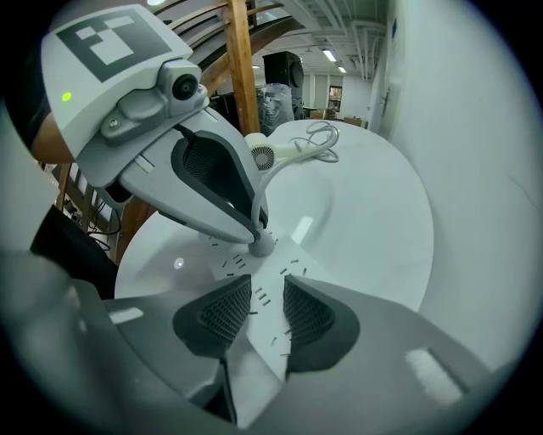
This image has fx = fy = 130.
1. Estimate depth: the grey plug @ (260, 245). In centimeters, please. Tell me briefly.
The grey plug @ (260, 245) lies at roughly 12.1 cm from the camera.
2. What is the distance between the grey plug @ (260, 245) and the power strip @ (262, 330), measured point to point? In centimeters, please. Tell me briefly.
The distance of the grey plug @ (260, 245) from the power strip @ (262, 330) is about 7.6 cm.
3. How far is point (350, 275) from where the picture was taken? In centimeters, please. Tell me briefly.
Point (350, 275) is at a depth of 12.6 cm.
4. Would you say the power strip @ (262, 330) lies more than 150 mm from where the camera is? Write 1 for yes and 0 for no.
0
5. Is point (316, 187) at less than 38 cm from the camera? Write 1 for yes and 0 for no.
1
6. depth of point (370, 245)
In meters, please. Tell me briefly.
The distance from the camera to point (370, 245) is 0.146 m.
